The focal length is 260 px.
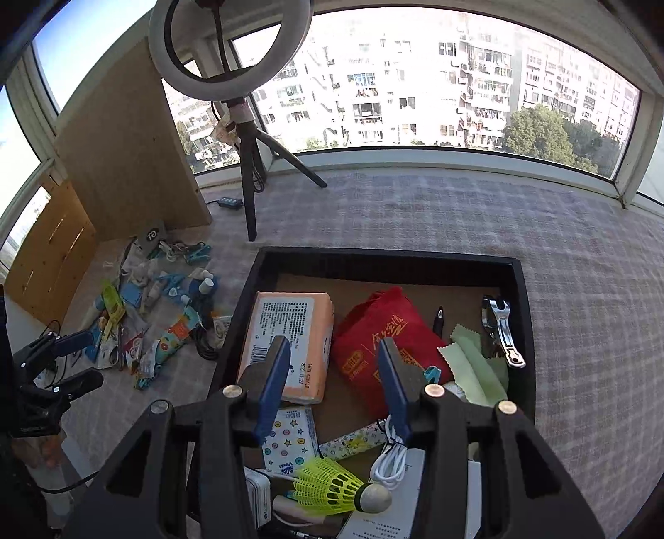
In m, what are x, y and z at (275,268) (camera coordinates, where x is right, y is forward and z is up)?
(-0.078, 0.341, 0.012)

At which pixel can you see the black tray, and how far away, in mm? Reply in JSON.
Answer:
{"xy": [390, 259], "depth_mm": 285}

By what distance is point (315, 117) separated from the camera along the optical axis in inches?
16.61

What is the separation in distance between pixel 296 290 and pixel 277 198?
0.707ft

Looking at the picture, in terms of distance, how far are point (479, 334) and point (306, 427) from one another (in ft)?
0.676

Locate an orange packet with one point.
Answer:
(291, 332)

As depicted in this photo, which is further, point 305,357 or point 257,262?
point 257,262

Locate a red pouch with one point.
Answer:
(386, 332)

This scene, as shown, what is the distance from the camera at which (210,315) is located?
33.5cm

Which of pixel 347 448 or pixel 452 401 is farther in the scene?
pixel 347 448

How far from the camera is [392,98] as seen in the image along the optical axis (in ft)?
1.195

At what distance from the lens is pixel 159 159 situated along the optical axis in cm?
36.2

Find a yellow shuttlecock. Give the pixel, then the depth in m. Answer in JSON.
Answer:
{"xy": [332, 485], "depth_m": 0.154}

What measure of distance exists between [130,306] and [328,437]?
42.8cm

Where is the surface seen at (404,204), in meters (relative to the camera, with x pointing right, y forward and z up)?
(0.114, 0.385, 0.115)

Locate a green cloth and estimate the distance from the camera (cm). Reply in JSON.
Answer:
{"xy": [473, 369], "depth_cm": 20.7}

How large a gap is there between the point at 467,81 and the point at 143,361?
69.3cm

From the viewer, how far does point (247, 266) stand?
14.89 inches

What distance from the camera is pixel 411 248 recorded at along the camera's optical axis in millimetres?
338

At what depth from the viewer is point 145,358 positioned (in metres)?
0.294

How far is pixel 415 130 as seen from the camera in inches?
16.03
